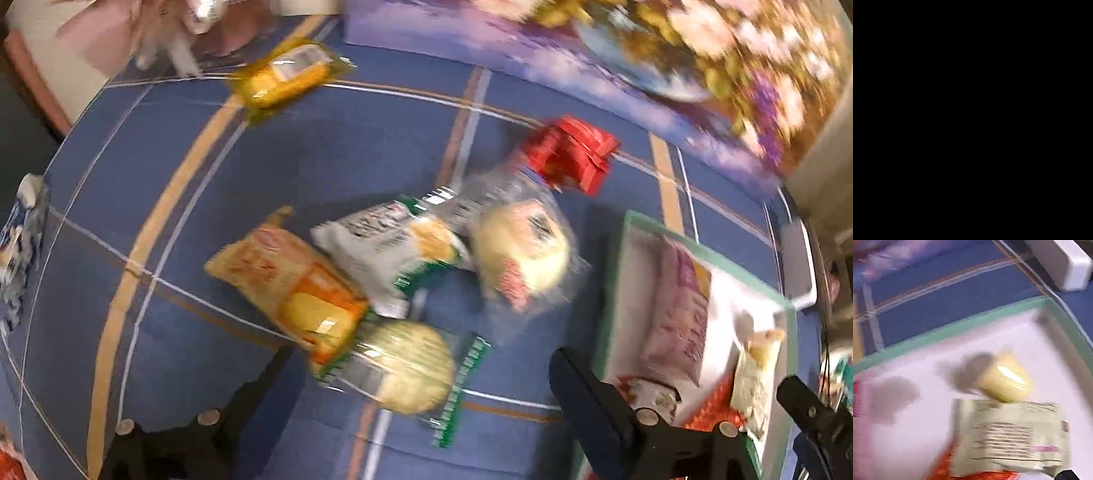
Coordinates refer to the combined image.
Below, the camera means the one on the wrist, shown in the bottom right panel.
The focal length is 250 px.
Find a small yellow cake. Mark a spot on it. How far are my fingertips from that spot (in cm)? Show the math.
Where the fingertips would meet: pixel (949, 465), depth ≈ 12.9 cm
Small yellow cake: pixel (1006, 375), depth ≈ 18.1 cm
Ahead = object depth - fingertip depth = 18.1 - 12.9 = 5.2 cm
Right of the fingertips ≈ 4.3 cm
Down from the fingertips ≈ -5.2 cm
Total distance = √(ahead² + right² + down²) = √(5.2² + 4.3² + (-5.2)²) = 8.5 cm
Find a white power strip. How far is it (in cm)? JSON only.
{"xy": [1059, 251], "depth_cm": 21.9}
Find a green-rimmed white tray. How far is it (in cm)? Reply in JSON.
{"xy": [1084, 399], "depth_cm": 19.3}
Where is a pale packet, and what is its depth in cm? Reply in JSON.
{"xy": [1012, 436], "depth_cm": 17.1}
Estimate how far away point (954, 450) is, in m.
0.189
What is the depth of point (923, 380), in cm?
22.9
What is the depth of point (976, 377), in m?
0.221
